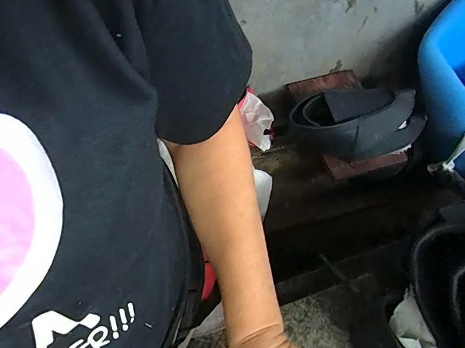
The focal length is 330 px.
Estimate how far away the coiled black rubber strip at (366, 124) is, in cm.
73.1
